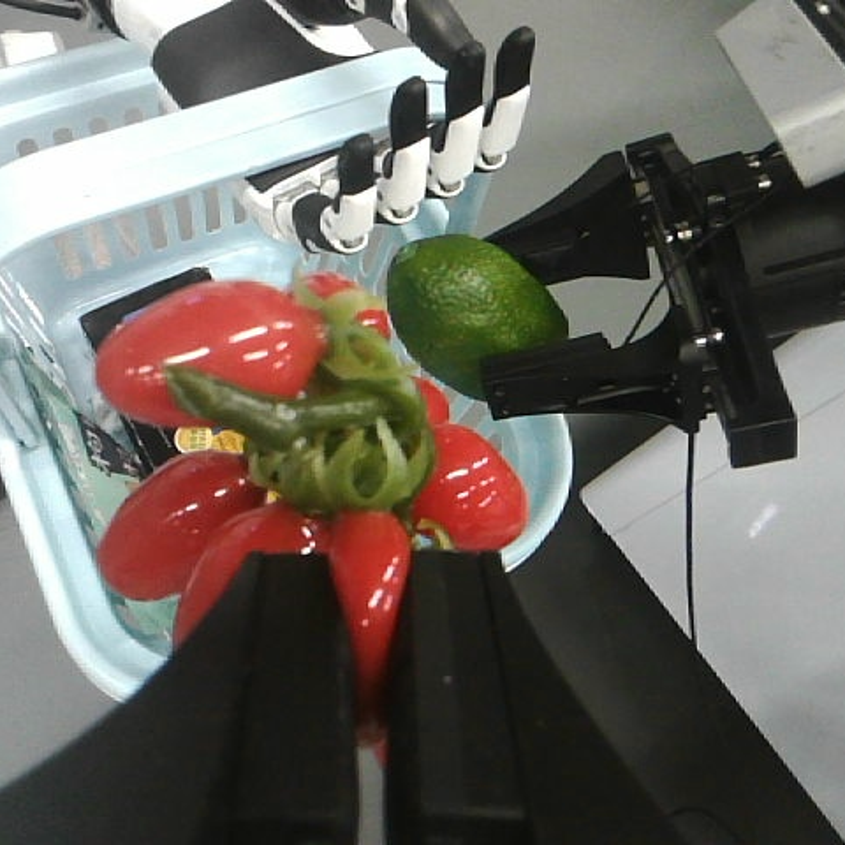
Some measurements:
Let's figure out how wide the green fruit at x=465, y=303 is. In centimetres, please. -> 5.4
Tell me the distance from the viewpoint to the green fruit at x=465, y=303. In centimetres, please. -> 33.1
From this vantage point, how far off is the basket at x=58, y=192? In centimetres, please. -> 27.8
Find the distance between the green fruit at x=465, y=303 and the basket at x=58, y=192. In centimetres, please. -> 14.9
